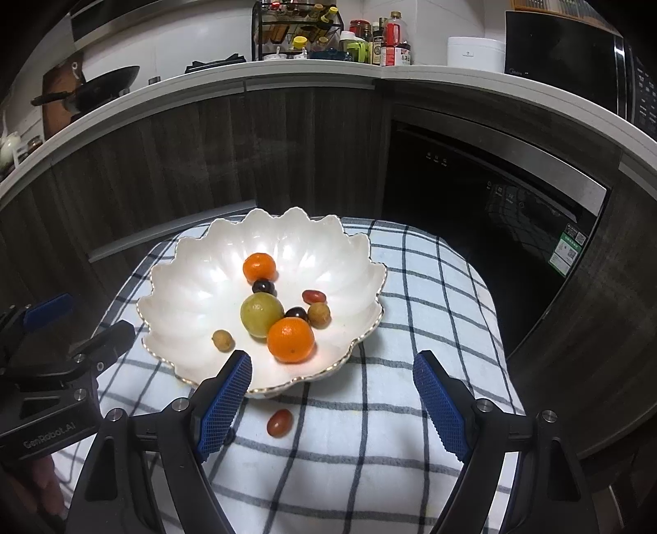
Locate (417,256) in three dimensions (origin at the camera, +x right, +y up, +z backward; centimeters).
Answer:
(13.7, 4.2, -38.6)

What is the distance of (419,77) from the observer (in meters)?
0.409

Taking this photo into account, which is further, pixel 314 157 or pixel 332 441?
pixel 314 157

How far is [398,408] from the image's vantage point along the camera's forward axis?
8.49 inches

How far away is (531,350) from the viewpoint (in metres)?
0.385

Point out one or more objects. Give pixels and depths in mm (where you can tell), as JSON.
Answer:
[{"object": "wok", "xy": [102, 88]}, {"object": "white scalloped bowl", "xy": [192, 283], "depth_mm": 310}, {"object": "red grape tomato", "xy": [280, 423], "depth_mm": 195}, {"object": "green round fruit", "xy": [261, 315], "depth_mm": 242}]

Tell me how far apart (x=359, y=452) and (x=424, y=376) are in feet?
0.456

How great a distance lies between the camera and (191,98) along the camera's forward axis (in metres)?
0.406

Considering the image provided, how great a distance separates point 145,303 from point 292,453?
0.221 m

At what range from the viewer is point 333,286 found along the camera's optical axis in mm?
326

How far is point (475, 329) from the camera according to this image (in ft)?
0.911

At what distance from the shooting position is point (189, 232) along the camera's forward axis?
447 millimetres

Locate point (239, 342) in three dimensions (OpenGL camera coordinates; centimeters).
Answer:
(-10.4, -6.7, -26.6)

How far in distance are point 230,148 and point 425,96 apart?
1.638ft

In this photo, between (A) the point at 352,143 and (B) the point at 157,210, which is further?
(A) the point at 352,143

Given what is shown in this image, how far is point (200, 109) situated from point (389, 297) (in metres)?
0.589

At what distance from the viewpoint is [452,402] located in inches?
2.94

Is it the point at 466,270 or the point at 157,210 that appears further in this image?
the point at 157,210
